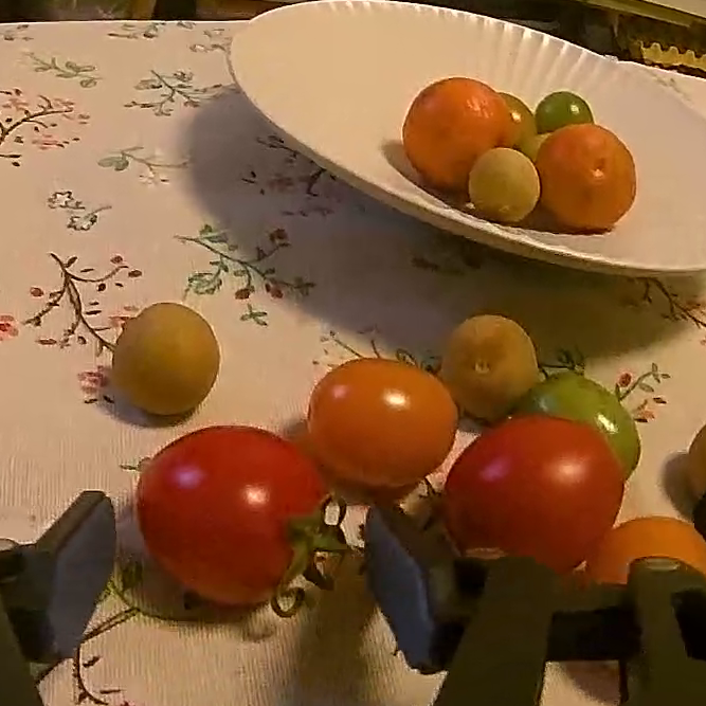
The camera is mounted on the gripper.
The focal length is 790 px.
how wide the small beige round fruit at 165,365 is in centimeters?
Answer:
2.5 centimetres
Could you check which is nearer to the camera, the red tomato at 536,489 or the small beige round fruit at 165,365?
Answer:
the red tomato
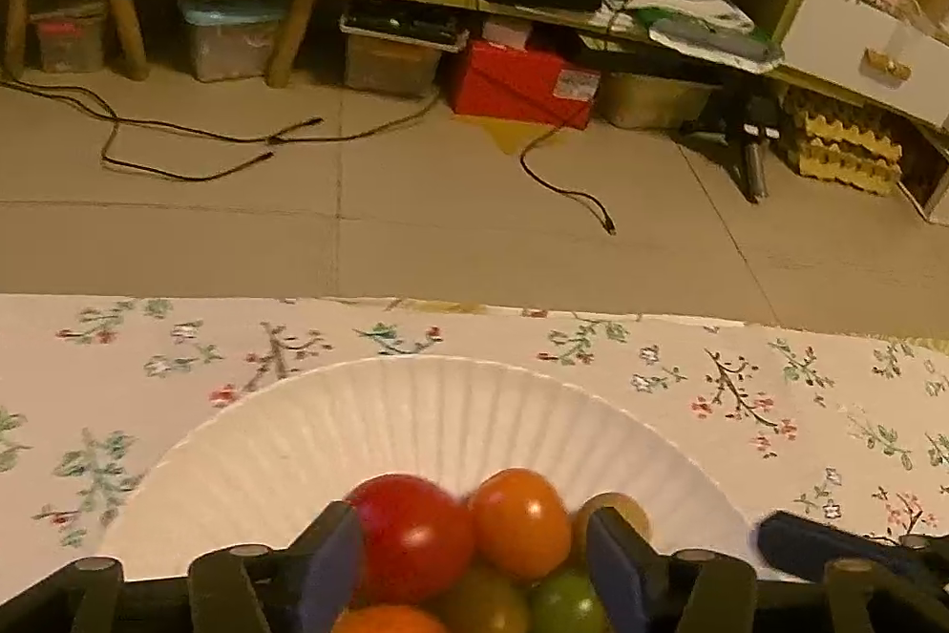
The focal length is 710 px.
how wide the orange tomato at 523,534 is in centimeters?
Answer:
2.8 centimetres
